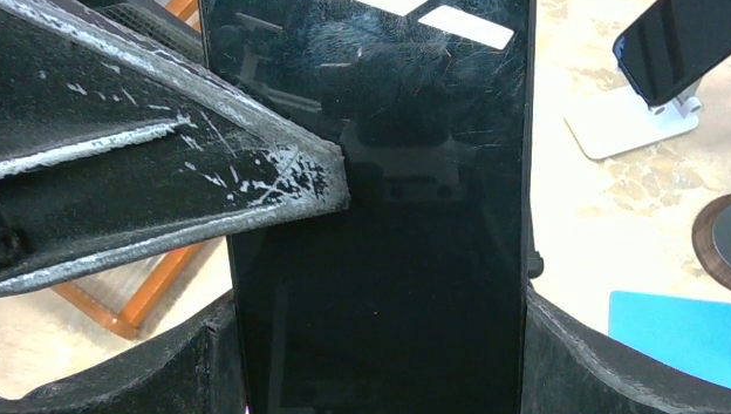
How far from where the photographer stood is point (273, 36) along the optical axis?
110mm

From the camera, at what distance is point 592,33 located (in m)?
0.534

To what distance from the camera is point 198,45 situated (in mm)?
123

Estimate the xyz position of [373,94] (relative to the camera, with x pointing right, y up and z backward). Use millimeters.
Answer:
(2, 24, -111)

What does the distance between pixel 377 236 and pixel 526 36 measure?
54 millimetres

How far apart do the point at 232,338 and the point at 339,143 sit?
0.052 metres

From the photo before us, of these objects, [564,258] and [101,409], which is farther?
[564,258]

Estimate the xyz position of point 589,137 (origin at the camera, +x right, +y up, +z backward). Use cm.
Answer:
(20.9, 6.4, -46.7)

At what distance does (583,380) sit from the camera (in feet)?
0.286

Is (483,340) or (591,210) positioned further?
(591,210)

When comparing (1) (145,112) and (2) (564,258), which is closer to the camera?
(1) (145,112)

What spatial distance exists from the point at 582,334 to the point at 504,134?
4.6cm

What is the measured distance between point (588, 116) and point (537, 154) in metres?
0.062

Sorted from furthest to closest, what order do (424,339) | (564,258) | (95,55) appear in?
(564,258) > (424,339) > (95,55)

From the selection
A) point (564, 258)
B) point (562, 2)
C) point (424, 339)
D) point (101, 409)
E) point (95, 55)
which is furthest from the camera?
point (562, 2)

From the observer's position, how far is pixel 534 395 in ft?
0.381

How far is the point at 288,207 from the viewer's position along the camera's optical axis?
0.107 metres

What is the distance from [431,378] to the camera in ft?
0.405

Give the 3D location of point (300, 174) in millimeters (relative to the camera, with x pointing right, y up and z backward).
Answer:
(-13, 7, -106)

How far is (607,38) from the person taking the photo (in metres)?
0.528

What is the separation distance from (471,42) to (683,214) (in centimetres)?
40.6

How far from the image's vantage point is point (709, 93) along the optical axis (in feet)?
1.564

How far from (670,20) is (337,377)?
41.5 cm
